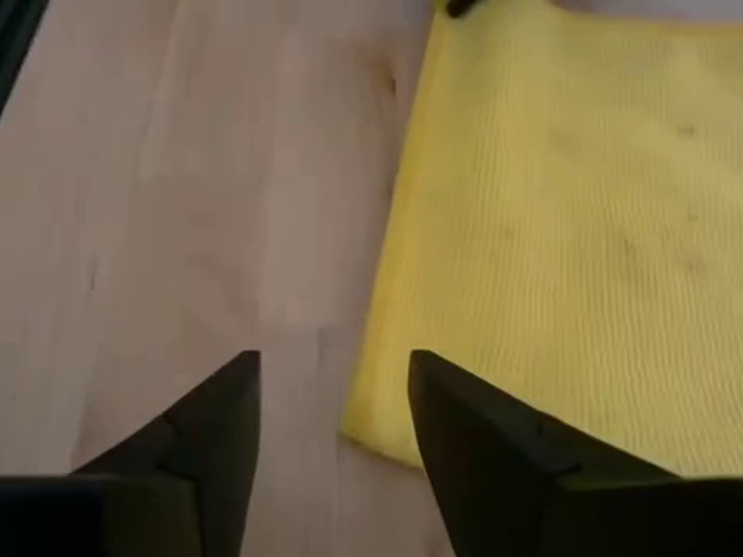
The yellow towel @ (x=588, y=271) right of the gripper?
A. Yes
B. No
A
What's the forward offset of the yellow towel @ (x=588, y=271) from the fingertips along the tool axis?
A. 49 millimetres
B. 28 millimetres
A
